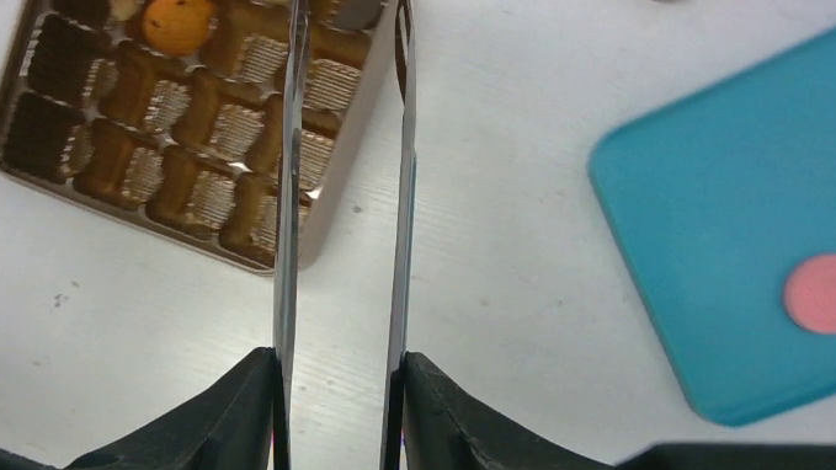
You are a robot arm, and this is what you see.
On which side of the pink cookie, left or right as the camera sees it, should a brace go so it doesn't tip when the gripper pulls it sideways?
Left
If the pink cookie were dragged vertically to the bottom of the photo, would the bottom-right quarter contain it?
Yes
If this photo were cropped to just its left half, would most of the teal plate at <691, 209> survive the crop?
No
